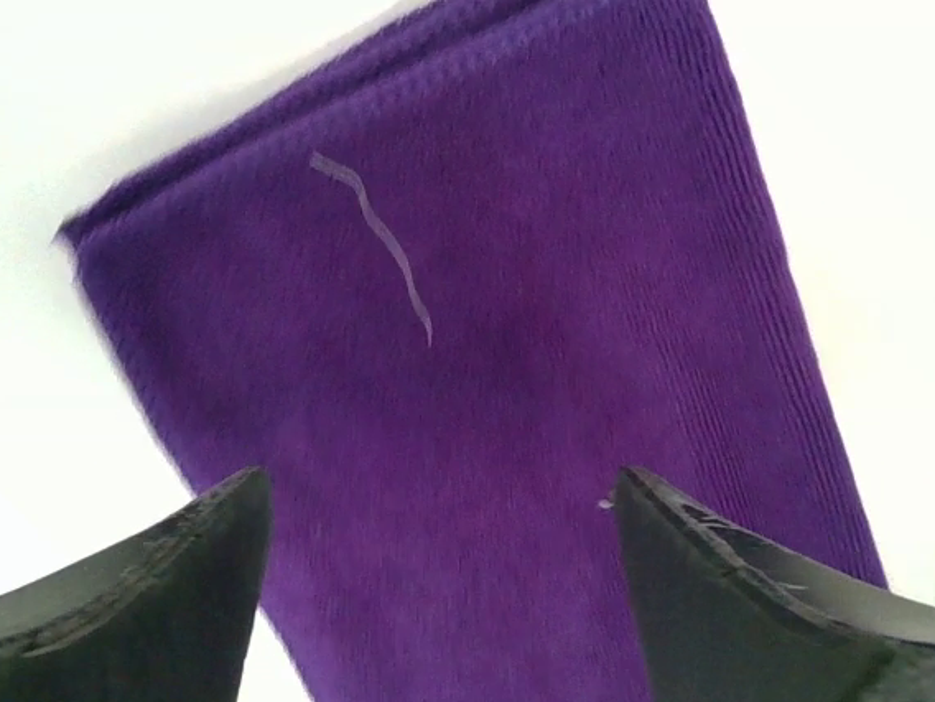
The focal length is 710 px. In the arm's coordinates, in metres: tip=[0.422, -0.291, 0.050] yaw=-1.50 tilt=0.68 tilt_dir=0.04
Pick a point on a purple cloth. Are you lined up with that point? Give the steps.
Purple cloth: pixel (535, 124)
Where the gripper would land if lowered vertically: (440, 450)
Error right in the picture: about 0.020 m
Error up in the picture: about 0.075 m
Picture right, in the arm's axes = (cos(yaw), sin(yaw)) = (cos(-1.50), sin(-1.50)) = (0.071, -0.997)
Picture up, in the arm's axes = (-sin(yaw), cos(yaw)) = (0.997, 0.071)
Move = error right * picture right + error up * picture up = 0.020 * (0.071, -0.997) + 0.075 * (0.997, 0.071) = (0.076, -0.015) m
Goal = tip + move = (0.422, -0.291) + (0.076, -0.015) = (0.498, -0.306) m
Length of the move = sqrt(0.076^2 + (-0.015)^2) = 0.077 m
Lined up (within 0.02 m)? 0.077 >= 0.02, so no
